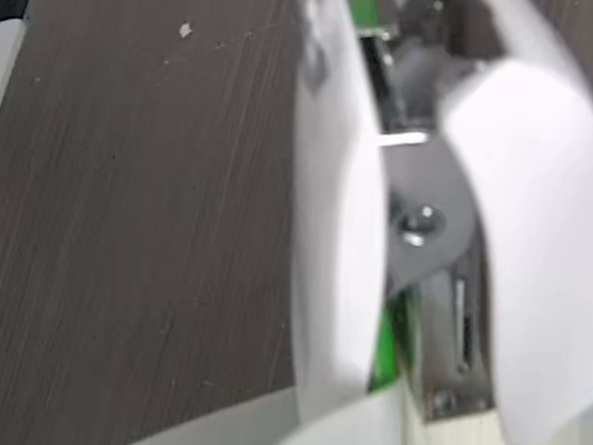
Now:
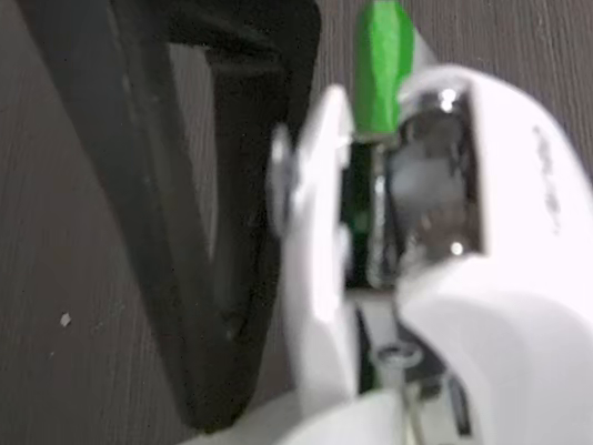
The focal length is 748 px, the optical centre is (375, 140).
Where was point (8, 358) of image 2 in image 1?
[118, 55]
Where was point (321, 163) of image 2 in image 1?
moved
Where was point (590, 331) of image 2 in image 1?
moved
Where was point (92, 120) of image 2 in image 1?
moved
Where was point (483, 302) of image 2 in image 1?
moved
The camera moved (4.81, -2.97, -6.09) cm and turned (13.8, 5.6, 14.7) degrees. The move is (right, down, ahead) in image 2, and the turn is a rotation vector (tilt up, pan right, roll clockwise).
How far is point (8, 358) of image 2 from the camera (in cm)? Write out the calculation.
In image 1: (118, 55)
Lens distortion: small, but non-square pixels can throw off triangulation
Depth ~ 46.6 cm
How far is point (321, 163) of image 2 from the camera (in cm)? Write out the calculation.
In image 1: it moved, so can't triangulate
Depth ~ 7.3 cm
